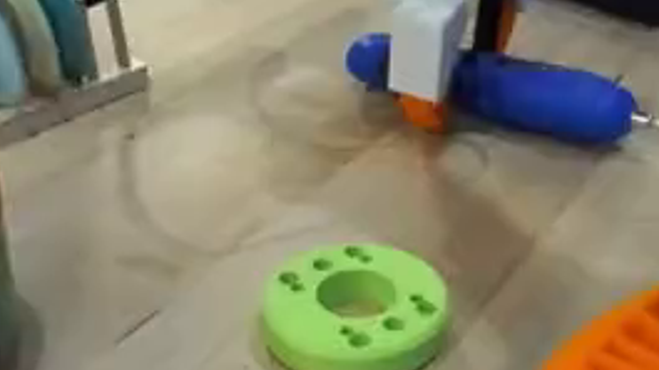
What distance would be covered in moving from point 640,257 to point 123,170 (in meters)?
0.308

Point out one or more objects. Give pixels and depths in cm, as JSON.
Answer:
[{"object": "small wooden rack", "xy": [68, 105], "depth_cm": 62.6}]

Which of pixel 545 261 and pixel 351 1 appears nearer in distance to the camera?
pixel 545 261

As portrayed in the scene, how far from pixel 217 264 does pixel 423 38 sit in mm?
186

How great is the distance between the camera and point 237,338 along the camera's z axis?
0.430 meters

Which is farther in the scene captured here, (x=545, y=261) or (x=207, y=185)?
(x=207, y=185)

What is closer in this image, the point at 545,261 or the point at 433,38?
the point at 545,261

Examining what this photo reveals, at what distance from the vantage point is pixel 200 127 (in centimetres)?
61.4

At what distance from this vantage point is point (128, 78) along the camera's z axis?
25.68 inches

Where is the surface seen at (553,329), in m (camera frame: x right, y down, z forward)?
(0.109, 0.070, 0.430)

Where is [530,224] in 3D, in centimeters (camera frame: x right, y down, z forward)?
(11.5, 2.2, 50.8)

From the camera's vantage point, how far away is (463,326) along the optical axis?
1.422 ft

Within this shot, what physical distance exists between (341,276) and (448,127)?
0.671 feet

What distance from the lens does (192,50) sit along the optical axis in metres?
0.723

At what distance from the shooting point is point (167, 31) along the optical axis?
0.757m

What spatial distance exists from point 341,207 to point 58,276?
15.4 cm

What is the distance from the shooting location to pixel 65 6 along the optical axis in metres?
0.601

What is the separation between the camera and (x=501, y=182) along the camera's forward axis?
0.549 m
